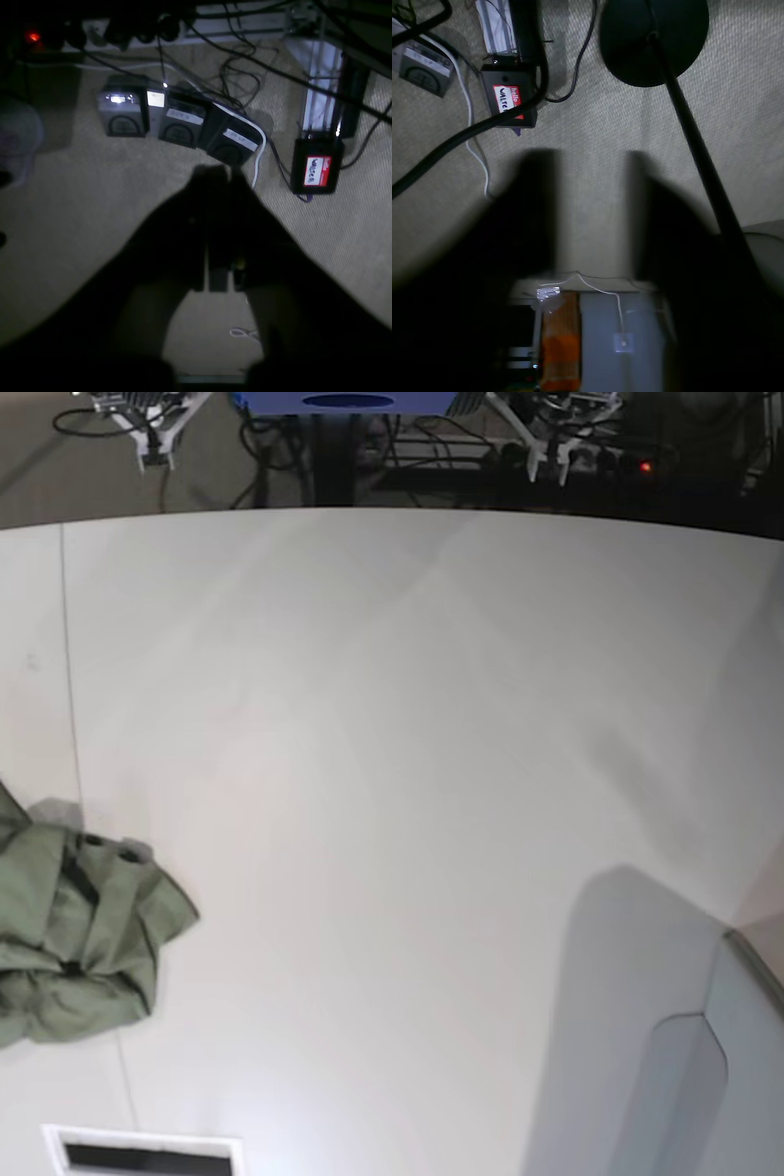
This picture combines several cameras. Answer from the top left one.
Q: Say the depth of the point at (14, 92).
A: Roughly 64.7 cm.
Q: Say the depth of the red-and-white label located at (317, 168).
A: Roughly 61.7 cm.
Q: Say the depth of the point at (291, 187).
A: Roughly 66.4 cm.
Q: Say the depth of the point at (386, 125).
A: Roughly 61.6 cm.
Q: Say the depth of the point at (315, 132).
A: Roughly 58.8 cm.
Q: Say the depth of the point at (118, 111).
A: Roughly 63.1 cm.
